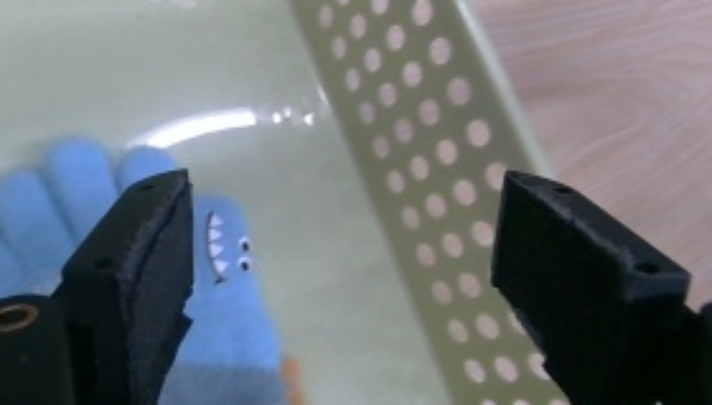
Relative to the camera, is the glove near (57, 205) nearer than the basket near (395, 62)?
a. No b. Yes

b.

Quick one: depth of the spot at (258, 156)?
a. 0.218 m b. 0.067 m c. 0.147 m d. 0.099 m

a.

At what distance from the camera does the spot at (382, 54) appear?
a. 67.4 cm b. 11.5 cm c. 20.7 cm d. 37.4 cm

c.

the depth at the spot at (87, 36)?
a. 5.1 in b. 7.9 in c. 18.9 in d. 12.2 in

b.

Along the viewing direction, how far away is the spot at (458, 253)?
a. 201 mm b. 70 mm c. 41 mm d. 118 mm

a.

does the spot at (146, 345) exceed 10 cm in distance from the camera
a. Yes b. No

b.

